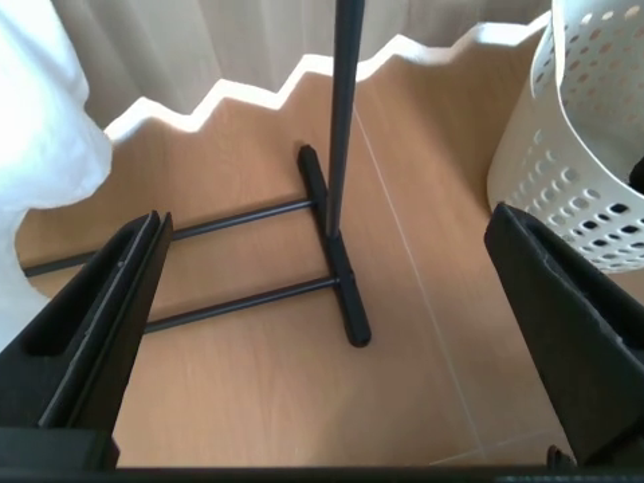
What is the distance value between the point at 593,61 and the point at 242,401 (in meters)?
0.83

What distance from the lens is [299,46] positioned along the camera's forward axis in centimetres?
89.0

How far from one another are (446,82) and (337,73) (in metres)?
0.66

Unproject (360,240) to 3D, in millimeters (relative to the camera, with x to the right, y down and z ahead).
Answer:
(72, -3, 849)

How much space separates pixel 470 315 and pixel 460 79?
531mm

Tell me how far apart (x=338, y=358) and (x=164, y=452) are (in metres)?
0.33

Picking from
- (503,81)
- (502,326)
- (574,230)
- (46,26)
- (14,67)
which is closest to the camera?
(14,67)

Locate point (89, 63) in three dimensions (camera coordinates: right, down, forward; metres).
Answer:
(-0.414, -0.317, 0.751)

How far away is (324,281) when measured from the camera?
0.79m

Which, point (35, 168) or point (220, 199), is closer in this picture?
point (35, 168)

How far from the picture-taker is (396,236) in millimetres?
853

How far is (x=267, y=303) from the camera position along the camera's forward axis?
2.621ft

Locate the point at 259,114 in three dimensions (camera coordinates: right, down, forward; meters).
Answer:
(-0.137, -0.278, 0.950)

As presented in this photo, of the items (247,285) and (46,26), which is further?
(247,285)

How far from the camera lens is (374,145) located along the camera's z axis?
3.043ft

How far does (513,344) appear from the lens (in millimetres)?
785

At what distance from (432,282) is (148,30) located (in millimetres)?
659

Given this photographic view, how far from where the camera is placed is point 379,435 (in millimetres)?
727

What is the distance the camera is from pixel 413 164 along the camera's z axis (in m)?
0.91

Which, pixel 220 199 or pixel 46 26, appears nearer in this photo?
pixel 46 26

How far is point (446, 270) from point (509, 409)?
0.26 m

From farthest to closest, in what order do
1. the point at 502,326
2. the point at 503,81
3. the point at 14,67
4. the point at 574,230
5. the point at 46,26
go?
1. the point at 503,81
2. the point at 502,326
3. the point at 574,230
4. the point at 46,26
5. the point at 14,67

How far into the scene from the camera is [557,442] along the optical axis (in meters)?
0.73
